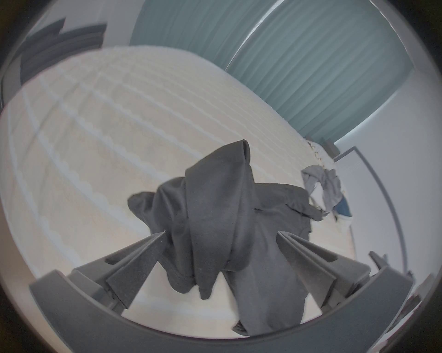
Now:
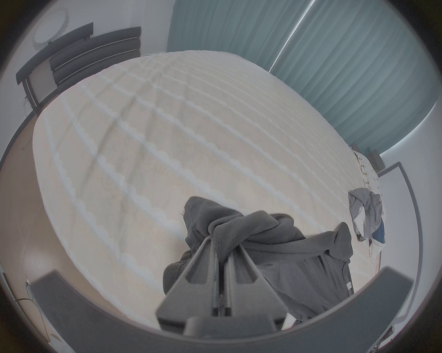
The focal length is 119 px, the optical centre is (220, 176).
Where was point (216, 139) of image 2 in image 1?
[143, 112]
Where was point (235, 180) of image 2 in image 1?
[155, 145]
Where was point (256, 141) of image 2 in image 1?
[187, 115]
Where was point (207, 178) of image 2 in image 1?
[125, 142]
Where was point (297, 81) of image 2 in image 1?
[251, 79]
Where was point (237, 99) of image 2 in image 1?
[176, 83]
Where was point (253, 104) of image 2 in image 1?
[193, 88]
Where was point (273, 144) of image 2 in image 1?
[207, 119]
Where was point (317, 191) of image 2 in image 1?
[260, 164]
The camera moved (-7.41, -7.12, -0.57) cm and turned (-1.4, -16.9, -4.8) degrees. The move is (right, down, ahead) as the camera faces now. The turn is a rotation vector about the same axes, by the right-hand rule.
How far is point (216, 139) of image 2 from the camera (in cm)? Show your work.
Same point in image 1: (143, 112)
Lens distortion: too large to triangulate
Depth by eye ≈ 23.9 cm
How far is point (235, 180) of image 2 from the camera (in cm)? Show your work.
Same point in image 1: (155, 145)
Lens distortion: too large to triangulate
Depth by eye ≈ 21.2 cm
